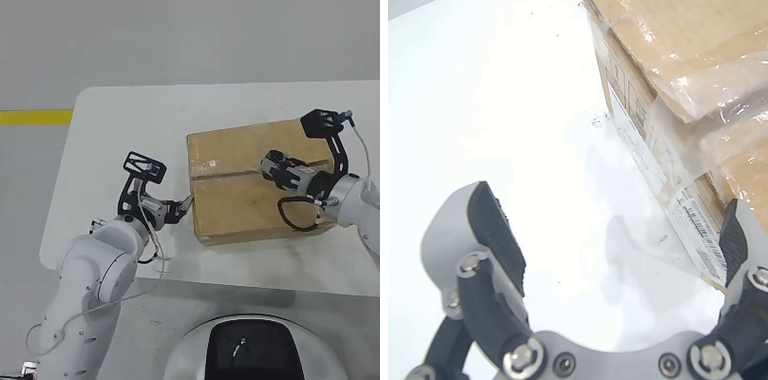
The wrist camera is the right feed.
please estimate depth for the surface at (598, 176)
30.7 centimeters.

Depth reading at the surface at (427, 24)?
38.9 centimeters.

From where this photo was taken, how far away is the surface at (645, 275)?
27.9 centimeters.

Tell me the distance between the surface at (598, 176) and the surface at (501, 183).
12.3 centimeters.

